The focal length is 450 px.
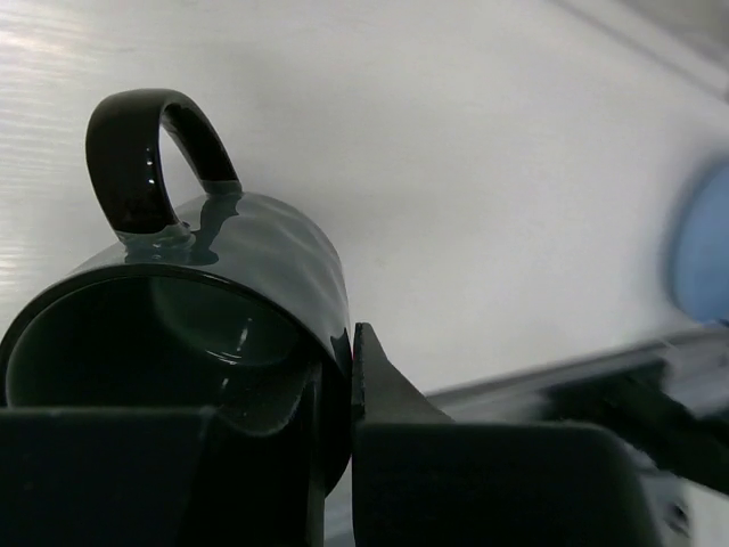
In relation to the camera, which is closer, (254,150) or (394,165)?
(254,150)

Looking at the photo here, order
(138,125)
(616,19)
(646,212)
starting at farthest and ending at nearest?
(646,212) → (616,19) → (138,125)

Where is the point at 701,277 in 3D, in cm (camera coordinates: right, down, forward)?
(39.6, 0.1, 51.6)

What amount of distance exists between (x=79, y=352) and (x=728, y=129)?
2.039ft

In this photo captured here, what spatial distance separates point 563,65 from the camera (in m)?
0.337

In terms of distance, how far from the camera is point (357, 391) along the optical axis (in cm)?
8.7

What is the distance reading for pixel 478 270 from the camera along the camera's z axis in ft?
1.143

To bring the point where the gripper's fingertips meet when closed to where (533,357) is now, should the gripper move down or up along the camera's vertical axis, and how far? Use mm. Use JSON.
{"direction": "down", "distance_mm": 57}

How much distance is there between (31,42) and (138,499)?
0.751ft

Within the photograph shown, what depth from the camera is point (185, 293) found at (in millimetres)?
156

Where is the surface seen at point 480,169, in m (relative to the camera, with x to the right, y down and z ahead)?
(0.085, -0.078, 0.323)

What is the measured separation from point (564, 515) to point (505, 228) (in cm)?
34.0

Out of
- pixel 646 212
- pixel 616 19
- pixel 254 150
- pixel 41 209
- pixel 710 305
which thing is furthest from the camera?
pixel 710 305

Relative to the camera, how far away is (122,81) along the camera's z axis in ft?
0.671

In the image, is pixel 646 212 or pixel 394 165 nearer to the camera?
pixel 394 165

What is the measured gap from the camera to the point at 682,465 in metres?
0.392

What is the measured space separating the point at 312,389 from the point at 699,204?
54.8cm

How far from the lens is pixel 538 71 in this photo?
0.326m

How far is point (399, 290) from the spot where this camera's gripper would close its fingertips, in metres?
0.169

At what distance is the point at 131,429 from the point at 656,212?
1.747 ft

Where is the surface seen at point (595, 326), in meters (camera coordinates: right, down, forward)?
(0.236, 0.051, 0.451)

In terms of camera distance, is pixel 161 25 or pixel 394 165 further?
pixel 394 165

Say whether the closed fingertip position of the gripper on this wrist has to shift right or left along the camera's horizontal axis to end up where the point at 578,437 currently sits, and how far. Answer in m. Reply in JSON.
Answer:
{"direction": "right", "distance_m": 0.022}

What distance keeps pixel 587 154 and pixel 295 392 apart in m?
0.377

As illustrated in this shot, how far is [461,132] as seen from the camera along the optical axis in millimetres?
307

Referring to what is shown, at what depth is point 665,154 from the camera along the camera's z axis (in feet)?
1.424

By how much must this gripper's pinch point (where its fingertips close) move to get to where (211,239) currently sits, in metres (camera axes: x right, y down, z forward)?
(-0.031, -0.027, -0.040)
